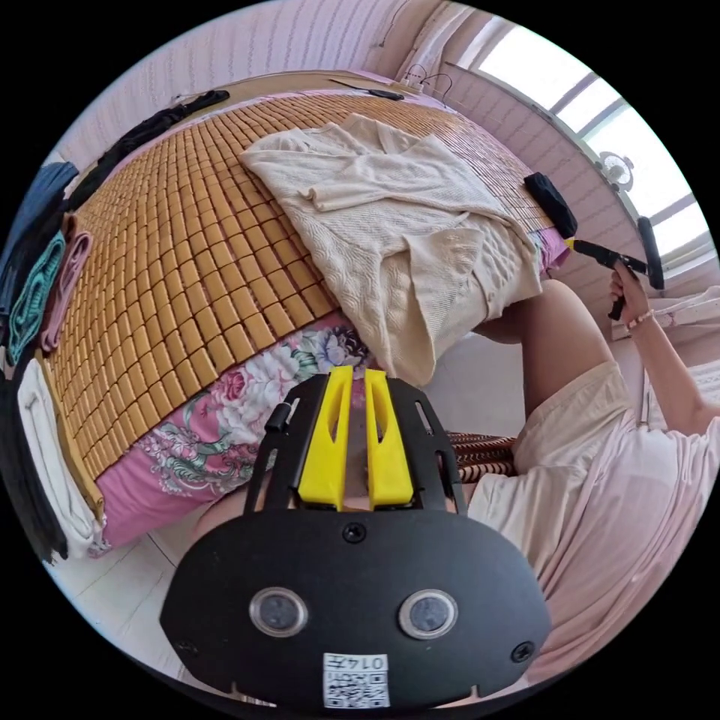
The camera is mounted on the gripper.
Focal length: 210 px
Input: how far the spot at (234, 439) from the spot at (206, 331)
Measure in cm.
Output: 12.6 centimetres
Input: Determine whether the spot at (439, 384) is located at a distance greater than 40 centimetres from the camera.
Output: Yes
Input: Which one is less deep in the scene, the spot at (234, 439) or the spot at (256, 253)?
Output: The spot at (234, 439)
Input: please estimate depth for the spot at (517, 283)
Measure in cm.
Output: 36.0 centimetres
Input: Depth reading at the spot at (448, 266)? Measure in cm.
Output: 27.8 centimetres
